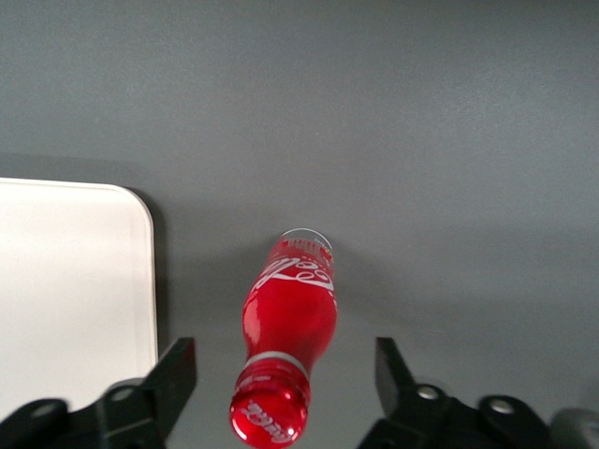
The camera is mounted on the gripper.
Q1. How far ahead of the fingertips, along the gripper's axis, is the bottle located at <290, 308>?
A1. About 1.1 centimeters.

